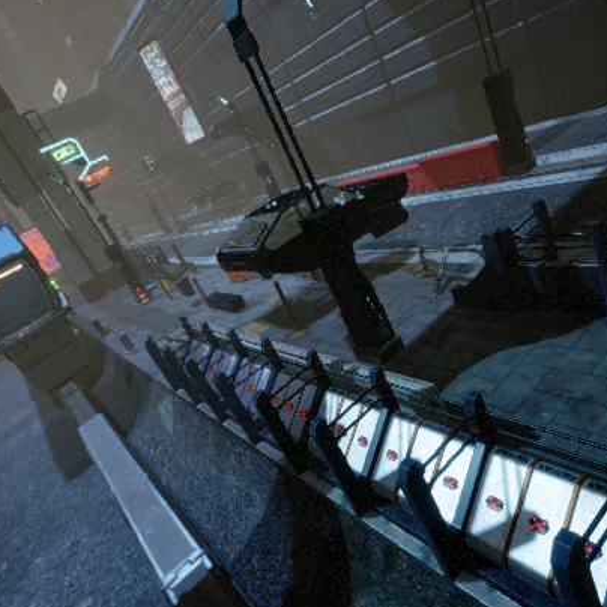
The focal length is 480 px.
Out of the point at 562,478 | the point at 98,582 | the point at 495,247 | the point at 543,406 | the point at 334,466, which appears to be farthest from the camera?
the point at 98,582

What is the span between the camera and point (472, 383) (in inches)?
239

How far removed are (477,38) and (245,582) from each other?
1745cm

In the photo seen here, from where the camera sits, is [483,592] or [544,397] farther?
[544,397]

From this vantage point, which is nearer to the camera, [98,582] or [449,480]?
[449,480]

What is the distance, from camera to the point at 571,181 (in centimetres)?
1063

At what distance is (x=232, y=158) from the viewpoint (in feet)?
109

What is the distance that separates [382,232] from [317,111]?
16.5m

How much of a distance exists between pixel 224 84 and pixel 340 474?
29138mm

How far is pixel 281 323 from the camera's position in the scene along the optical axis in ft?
35.4

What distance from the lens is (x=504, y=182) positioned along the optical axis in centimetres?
1268

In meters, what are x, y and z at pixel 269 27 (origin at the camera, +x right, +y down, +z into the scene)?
(-1.60, -13.15, 23.88)

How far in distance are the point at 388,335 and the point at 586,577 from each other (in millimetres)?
4872

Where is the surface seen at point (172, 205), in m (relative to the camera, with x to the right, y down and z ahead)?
(-12.75, -9.41, 47.44)

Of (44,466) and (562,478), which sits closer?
(562,478)

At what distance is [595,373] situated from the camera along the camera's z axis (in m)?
5.31

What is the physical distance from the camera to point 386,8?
1834 cm

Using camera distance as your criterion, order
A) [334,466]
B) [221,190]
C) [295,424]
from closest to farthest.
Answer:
[334,466]
[295,424]
[221,190]

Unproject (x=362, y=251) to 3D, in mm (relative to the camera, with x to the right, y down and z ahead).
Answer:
(1573, -1321, 12729)

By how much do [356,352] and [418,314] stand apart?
143cm

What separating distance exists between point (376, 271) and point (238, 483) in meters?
5.75

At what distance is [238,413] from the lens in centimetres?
672

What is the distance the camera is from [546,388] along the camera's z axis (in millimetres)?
5442
